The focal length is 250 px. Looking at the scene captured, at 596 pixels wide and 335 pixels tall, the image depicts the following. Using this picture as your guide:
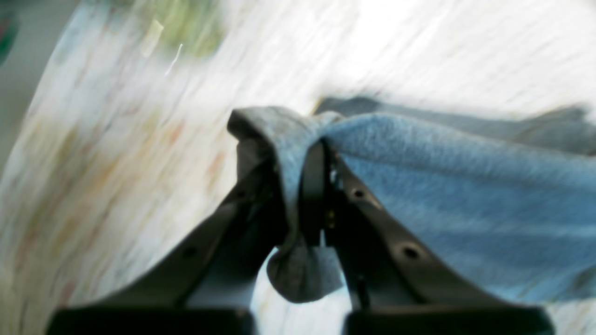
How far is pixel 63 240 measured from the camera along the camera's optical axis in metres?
0.25

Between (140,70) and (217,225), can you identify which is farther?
(140,70)

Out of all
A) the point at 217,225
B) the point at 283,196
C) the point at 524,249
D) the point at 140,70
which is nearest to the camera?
the point at 217,225

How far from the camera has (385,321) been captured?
3.8cm

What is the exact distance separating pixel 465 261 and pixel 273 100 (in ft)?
0.90

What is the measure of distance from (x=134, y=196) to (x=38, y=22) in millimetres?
292

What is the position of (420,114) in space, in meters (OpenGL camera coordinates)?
(0.153, 0.072, -0.328)

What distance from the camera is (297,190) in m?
0.10

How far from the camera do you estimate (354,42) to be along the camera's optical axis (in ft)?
1.16

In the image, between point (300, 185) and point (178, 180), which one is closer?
point (300, 185)

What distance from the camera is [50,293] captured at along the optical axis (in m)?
0.23

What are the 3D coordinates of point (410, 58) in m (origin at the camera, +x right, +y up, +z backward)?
(0.150, 0.156, -0.353)

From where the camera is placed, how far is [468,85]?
0.35 meters

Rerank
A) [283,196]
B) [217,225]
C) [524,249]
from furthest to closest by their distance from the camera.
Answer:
[524,249] → [283,196] → [217,225]

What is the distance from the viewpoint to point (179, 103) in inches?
12.12

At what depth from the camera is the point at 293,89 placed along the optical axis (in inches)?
12.75

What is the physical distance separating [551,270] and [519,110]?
20.9 cm

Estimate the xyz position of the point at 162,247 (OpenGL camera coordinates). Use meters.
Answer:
(-0.142, -0.078, -0.255)

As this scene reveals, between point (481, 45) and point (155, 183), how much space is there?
47.7cm

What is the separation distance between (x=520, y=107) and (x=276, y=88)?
0.33 meters

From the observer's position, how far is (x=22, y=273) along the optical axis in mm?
235

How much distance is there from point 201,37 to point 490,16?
434 millimetres

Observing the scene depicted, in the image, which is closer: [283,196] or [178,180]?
[283,196]
